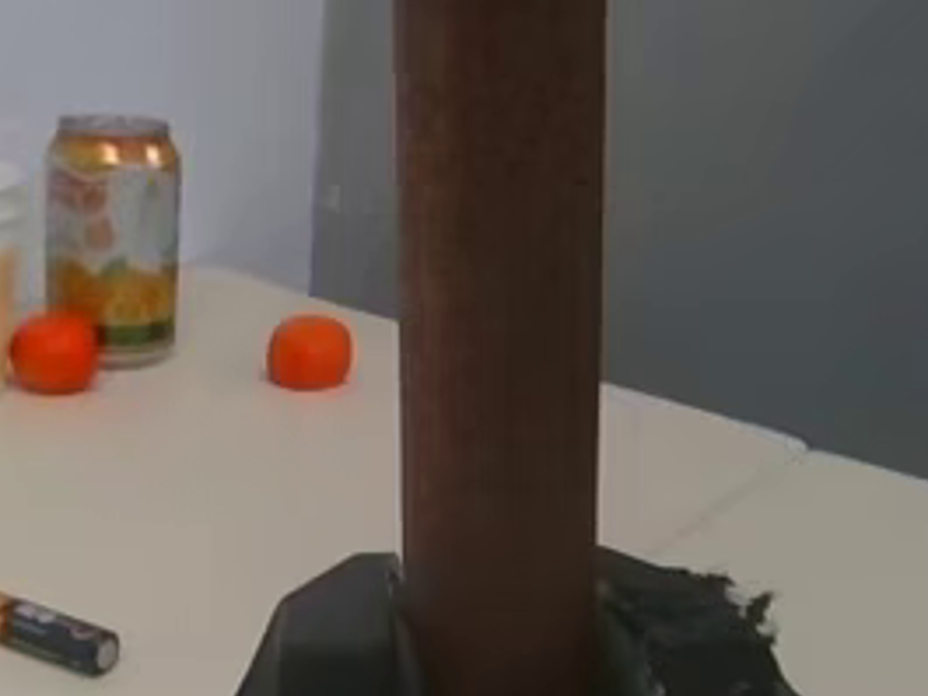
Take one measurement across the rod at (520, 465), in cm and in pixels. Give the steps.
Physical size ≈ 1.1 cm
Opposite edges: (400, 465), (597, 465)
Size in the image = 597 - 400 = 197 px
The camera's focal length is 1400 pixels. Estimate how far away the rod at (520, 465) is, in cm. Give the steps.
Distance from the camera = focal length * physical size / size in the image = 1400 * 1.1 / 197 = 7.8 cm
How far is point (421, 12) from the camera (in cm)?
7.4
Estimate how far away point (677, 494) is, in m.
0.574
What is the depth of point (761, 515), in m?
0.559
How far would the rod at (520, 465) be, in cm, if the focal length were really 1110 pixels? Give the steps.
Distance from the camera = focal length * physical size / size in the image = 1110 * 1.1 / 197 = 6.2 cm
